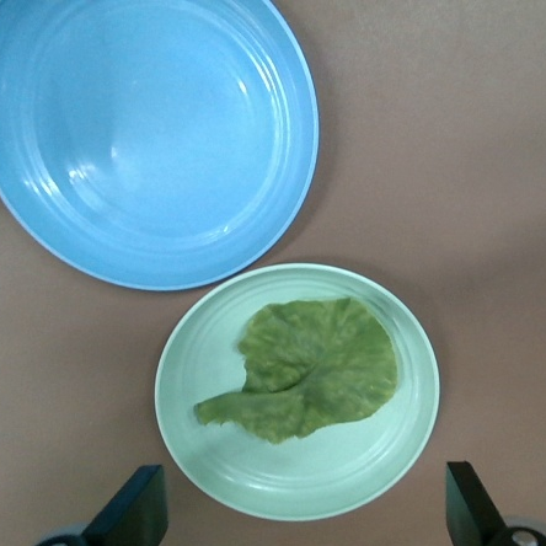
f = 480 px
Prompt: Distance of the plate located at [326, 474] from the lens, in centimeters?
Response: Around 37 centimeters

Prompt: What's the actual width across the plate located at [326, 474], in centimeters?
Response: Around 19 centimeters

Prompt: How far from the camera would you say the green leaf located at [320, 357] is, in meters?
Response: Around 0.34 meters

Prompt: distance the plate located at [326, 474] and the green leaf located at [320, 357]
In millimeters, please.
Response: Around 98 millimeters

